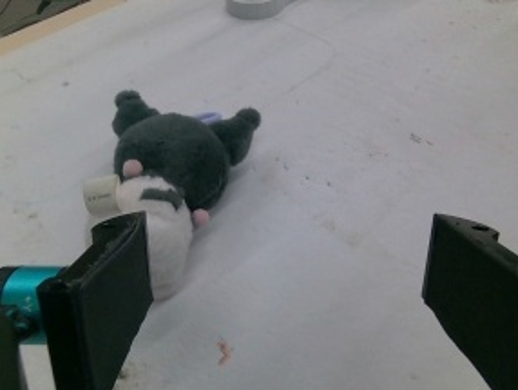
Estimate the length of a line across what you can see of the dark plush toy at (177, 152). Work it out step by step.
Actual size ≈ 7.0 cm
Edges: (118, 143), (240, 162)
Size in the image = √((240 - 118)² + (162 - 143)²) = 123 px
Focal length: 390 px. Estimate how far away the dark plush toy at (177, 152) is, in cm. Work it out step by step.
Distance from the camera = focal length × actual size / size in the image = 390 × 7.0 / 123 = 22.2 cm
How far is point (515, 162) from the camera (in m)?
0.25
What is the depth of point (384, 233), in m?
0.22
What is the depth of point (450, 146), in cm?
26.0
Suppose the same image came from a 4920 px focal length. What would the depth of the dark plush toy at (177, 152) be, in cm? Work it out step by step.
Distance from the camera = focal length × actual size / size in the image = 4920 × 7.0 / 123 = 280.0 cm
